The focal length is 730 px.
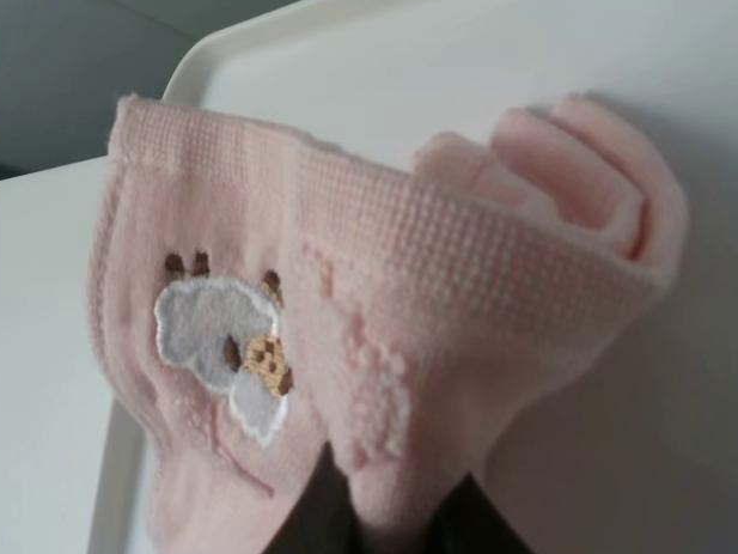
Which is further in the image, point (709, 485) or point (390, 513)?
point (709, 485)

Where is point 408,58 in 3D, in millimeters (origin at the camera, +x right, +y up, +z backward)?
(12, 65, -218)

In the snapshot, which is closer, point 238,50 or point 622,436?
point 622,436

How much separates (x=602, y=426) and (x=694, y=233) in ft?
0.154

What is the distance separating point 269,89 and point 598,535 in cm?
18.0

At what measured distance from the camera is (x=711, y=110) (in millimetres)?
160

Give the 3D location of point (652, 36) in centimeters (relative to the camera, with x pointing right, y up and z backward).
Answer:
(6.5, 5.5, -17.0)

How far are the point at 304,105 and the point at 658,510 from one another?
164mm

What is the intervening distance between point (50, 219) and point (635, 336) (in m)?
0.299

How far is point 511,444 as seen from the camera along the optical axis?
0.589ft

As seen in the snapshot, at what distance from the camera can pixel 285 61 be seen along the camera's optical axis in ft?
0.842

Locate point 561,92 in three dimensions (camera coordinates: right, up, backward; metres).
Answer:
(0.048, 0.046, -0.182)

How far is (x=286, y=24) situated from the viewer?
251mm

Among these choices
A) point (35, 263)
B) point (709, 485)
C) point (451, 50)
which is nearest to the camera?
point (709, 485)

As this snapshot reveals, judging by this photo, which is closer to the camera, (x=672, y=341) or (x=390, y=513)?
(x=390, y=513)

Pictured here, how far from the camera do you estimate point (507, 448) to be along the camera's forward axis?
180 millimetres

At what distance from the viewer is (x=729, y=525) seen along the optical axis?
0.479 ft

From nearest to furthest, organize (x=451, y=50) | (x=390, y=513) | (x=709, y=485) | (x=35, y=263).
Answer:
(x=390, y=513) → (x=709, y=485) → (x=451, y=50) → (x=35, y=263)

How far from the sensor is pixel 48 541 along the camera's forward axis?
0.330 meters

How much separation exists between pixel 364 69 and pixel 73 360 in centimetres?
19.9

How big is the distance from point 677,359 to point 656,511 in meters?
0.032

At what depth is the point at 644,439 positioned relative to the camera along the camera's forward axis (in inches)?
6.25

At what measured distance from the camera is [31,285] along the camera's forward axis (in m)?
0.371
